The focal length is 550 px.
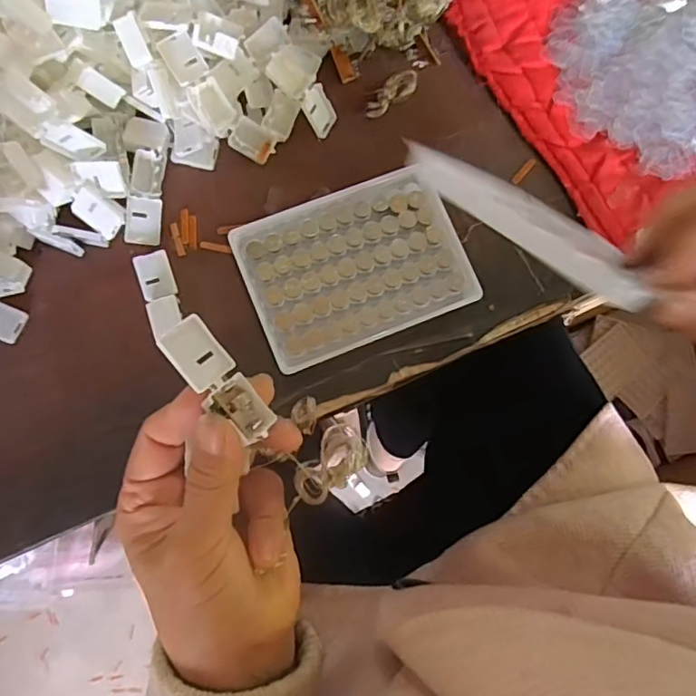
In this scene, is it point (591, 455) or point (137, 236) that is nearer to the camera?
point (137, 236)

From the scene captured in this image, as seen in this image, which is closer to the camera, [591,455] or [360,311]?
[360,311]

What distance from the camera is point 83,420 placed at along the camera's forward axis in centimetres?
31.0

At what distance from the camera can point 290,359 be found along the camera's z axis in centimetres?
32.1

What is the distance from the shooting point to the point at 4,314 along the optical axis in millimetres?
317

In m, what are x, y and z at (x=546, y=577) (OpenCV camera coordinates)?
(0.130, 0.150, 0.360)

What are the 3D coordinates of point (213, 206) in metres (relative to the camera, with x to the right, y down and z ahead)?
(-0.083, -0.087, 0.340)

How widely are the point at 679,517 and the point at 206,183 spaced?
1.350 ft

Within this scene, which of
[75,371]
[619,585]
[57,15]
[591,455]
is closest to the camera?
[57,15]

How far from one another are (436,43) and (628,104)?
13.2cm

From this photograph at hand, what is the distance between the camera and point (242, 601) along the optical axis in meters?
0.227

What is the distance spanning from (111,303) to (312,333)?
0.387 ft

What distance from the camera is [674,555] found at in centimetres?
37.9

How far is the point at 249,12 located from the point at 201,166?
0.097 m

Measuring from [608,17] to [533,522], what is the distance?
34.5 centimetres

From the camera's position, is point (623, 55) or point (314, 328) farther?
point (623, 55)

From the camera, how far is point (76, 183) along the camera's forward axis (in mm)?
303

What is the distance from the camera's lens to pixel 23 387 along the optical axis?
31.0 centimetres

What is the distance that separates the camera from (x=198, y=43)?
1.009 ft

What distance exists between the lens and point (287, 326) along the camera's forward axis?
32.6 cm

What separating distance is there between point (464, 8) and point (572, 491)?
356mm

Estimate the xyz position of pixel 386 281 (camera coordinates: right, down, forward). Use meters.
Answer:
(0.023, -0.040, 0.335)

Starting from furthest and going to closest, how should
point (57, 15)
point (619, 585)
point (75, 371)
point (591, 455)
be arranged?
point (591, 455) → point (619, 585) → point (75, 371) → point (57, 15)
